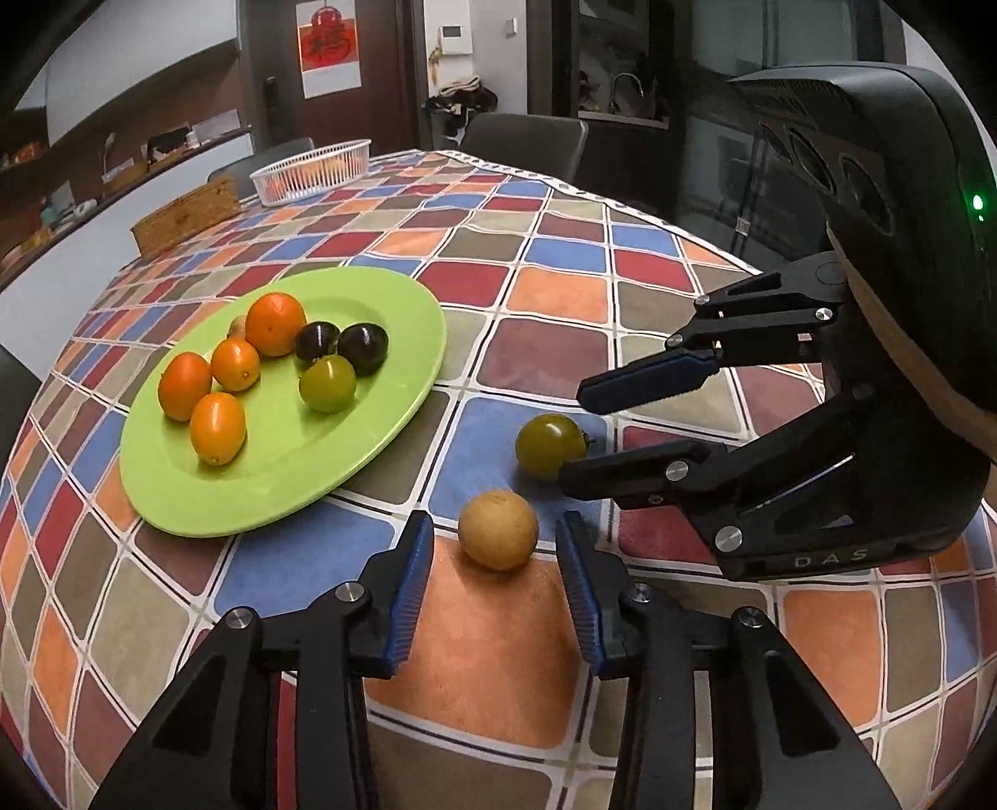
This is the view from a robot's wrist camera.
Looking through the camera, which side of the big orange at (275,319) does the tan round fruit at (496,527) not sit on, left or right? Left
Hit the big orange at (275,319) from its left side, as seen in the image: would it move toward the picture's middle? Yes
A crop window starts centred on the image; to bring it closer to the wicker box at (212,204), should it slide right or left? Left
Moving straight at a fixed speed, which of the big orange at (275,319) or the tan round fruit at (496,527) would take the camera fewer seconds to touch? The tan round fruit
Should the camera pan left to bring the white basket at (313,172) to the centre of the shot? Yes
